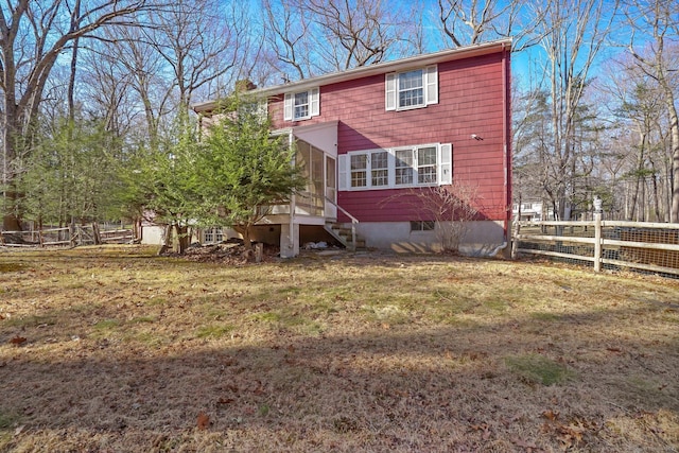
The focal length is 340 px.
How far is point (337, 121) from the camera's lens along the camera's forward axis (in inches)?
446

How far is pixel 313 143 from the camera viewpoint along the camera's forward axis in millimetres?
9750

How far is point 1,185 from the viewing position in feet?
33.5

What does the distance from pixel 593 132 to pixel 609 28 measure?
8.09m

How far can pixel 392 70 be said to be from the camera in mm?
10648

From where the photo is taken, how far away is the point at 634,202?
947 inches

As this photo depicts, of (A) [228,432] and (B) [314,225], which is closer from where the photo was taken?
(A) [228,432]

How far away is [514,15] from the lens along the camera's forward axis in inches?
664

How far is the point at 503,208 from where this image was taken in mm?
9406

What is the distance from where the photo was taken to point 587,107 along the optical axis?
65.3ft

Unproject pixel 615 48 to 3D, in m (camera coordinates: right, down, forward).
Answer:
(13.83, -8.92, 16.94)

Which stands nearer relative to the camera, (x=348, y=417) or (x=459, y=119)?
(x=348, y=417)

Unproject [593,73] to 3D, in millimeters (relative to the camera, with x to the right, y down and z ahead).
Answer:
(13362, -8034, 17797)

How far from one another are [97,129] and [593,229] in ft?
42.9

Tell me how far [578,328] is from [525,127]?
2147cm

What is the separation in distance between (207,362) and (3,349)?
1822 mm

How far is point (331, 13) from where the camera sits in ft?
60.5

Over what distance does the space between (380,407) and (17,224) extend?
1637cm

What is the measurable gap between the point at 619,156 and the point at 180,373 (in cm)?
2538

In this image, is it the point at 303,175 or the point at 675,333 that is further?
the point at 303,175

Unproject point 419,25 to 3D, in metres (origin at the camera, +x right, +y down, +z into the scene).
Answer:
(4.55, -11.40, 19.23)

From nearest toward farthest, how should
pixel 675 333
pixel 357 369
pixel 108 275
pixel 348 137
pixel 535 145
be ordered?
1. pixel 357 369
2. pixel 675 333
3. pixel 108 275
4. pixel 348 137
5. pixel 535 145

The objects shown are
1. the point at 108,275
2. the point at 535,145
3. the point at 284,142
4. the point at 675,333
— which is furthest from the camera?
the point at 535,145
